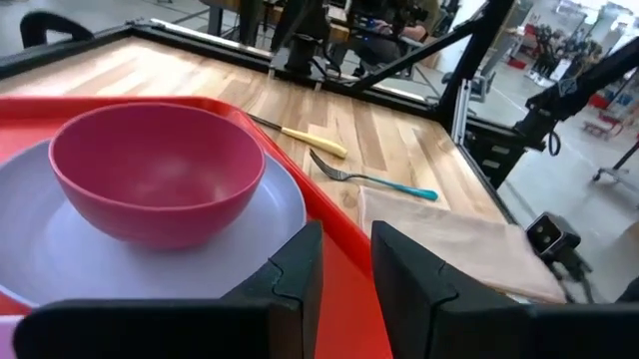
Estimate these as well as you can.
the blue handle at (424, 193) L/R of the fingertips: right
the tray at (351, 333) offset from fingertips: right: 1.4 centimeters, down: 15.0 centimeters, forward: 10.9 centimeters
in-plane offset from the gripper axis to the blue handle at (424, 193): right: 14.1 centimeters, down: 12.3 centimeters
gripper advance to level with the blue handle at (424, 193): 34.7 centimeters
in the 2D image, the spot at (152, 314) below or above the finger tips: below
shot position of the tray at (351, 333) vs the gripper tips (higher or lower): lower
